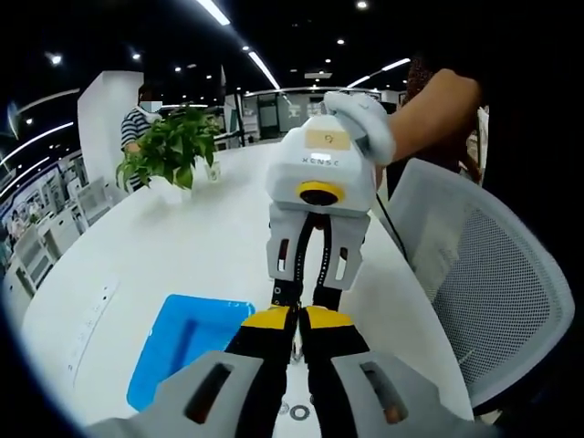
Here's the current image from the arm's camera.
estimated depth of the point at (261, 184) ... 68 cm
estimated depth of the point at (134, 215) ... 56 cm
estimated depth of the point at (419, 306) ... 21 cm
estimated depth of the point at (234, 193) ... 63 cm
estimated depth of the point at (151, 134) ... 46 cm
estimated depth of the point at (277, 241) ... 16 cm
